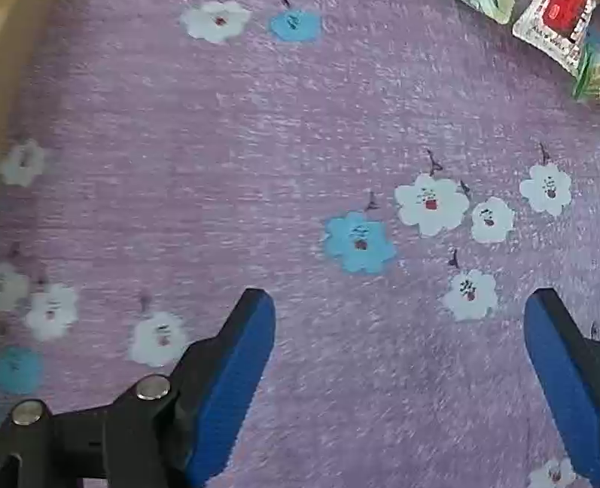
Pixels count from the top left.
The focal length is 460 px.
Input: What depth does the camera see pixel (x=194, y=214) at (mm)? Digits only.
Output: 151
Input: What depth does the camera see pixel (x=505, y=424) at (mm)? Digits only.
Output: 140
Input: What depth does the camera see pixel (x=56, y=352) at (mm)? Digits only.
Output: 136
Input: What depth does the camera see pixel (x=364, y=442) at (mm)? Digits only.
Output: 137
Input: What depth does the camera see pixel (x=356, y=362) at (mm)? Digits only.
Output: 143
Input: What depth does the camera see pixel (x=549, y=72) at (mm)? Digits only.
Output: 175
Input: Find the distance between pixel (x=337, y=112) and the camera. Give it in mm. Digits only.
Output: 162
